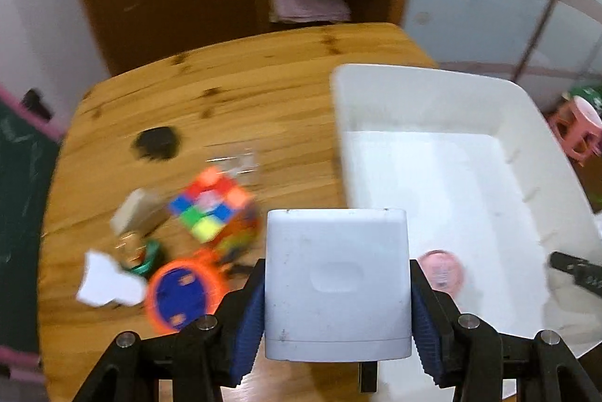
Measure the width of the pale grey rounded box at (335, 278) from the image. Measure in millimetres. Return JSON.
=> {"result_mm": 50}
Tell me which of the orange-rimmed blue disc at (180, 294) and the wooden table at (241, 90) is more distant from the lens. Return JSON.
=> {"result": "wooden table"}
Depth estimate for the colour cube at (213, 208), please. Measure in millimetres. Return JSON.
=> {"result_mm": 225}
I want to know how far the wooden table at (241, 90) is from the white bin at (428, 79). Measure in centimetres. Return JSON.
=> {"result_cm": 26}
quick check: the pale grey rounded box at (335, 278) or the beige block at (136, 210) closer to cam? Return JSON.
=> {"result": "pale grey rounded box"}
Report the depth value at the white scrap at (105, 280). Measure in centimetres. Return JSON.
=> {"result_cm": 21}
